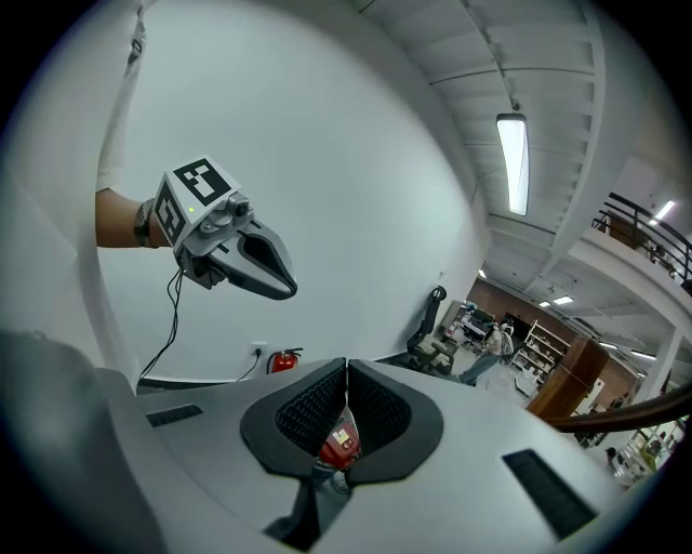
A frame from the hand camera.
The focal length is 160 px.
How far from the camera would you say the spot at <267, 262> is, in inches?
8.1 in or so.
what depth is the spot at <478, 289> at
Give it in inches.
It's about 212.0 in away.
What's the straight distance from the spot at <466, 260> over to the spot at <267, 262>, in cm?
Roughly 265.1 cm.
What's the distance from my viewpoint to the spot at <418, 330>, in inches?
Its depth is about 69.0 in.
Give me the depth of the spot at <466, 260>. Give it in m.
Around 2.083 m.
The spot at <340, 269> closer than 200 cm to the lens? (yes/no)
yes
